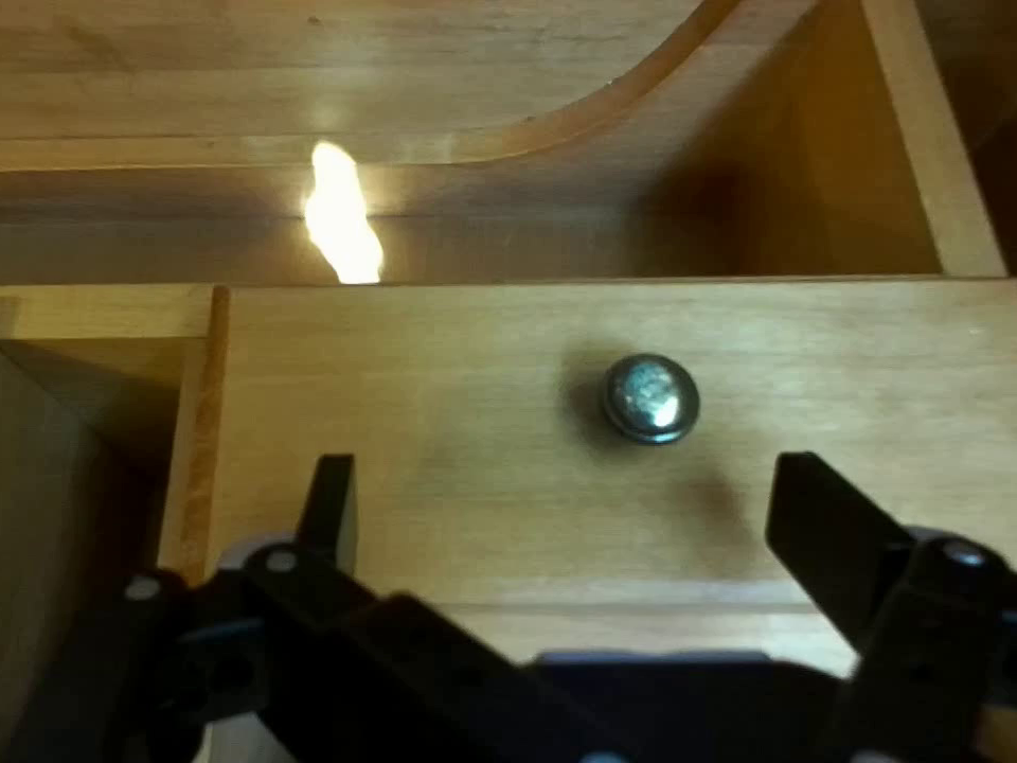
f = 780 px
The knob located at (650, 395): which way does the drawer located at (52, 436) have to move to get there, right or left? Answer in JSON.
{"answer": "right"}
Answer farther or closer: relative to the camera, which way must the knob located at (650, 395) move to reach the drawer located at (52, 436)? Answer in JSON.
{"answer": "farther"}
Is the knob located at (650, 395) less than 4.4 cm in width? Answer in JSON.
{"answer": true}
